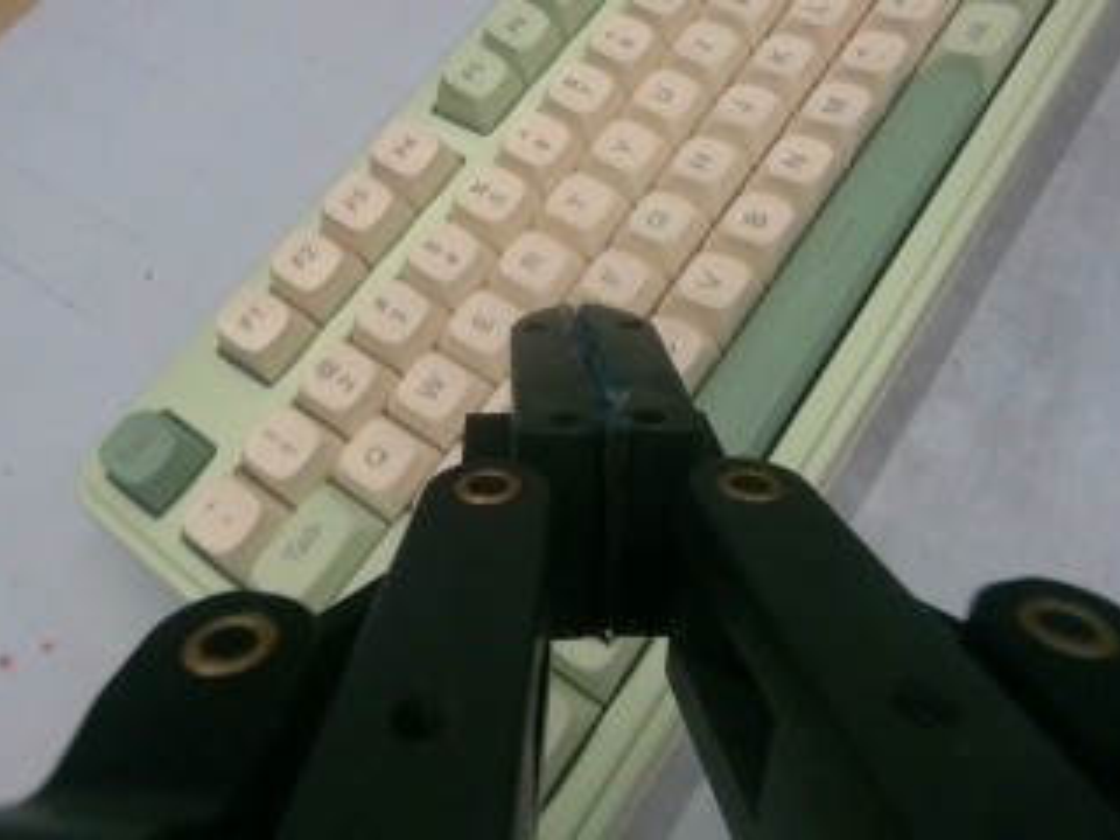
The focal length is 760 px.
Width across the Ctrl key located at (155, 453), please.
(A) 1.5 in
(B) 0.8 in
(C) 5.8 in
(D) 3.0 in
B
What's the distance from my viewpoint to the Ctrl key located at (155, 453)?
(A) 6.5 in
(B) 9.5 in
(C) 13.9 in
A
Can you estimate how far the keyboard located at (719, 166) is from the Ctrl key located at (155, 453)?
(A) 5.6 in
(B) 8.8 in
A
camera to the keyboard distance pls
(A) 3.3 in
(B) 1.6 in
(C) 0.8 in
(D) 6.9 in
D
